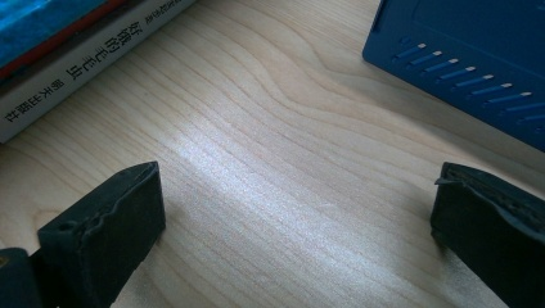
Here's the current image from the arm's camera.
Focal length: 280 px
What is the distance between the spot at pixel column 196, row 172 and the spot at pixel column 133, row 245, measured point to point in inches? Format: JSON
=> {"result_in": 1.6}
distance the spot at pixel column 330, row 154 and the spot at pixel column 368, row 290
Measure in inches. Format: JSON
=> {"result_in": 1.9}
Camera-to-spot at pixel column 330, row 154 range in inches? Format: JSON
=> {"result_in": 4.3}
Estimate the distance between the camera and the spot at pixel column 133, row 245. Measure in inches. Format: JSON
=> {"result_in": 2.7}
